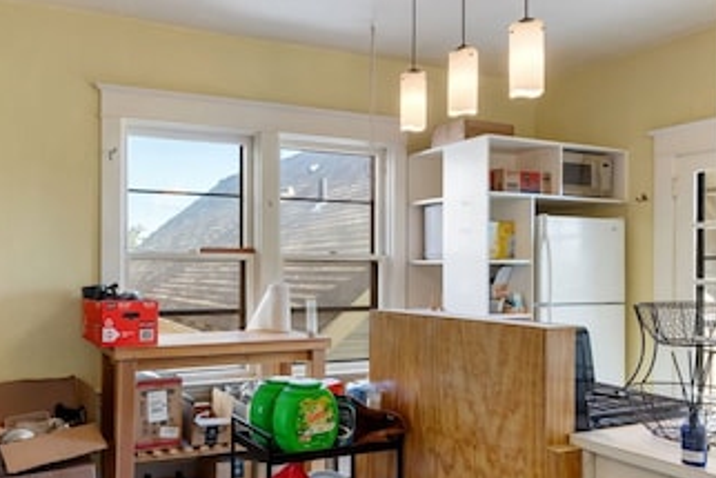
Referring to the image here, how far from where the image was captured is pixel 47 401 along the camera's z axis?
2.97 m

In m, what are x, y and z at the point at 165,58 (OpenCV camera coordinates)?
(-1.09, -1.01, 3.47)

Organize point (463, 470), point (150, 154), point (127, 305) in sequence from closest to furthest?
point (463, 470)
point (127, 305)
point (150, 154)

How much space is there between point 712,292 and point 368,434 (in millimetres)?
3037

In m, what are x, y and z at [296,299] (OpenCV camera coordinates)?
(-0.41, 0.39, 4.00)

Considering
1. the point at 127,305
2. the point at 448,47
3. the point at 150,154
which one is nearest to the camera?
the point at 127,305

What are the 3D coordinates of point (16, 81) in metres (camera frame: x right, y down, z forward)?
(-1.74, -0.81, 3.01)

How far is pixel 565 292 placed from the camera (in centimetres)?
413

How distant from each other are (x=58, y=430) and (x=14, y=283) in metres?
0.80

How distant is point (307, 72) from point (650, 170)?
221cm

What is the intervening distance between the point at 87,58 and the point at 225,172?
1.00 meters

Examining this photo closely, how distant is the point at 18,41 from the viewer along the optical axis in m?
3.03

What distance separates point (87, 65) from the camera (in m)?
3.22

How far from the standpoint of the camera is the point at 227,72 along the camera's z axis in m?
3.68

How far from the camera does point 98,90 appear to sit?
3226mm

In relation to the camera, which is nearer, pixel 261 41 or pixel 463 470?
pixel 463 470

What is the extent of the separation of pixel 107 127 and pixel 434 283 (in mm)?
2410

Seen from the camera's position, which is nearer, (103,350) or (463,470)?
(463,470)

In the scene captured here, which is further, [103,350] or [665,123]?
[665,123]

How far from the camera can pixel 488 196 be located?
393 cm

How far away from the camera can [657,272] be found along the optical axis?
4.32 meters

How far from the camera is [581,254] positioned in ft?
13.9

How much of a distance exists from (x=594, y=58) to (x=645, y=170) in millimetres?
815
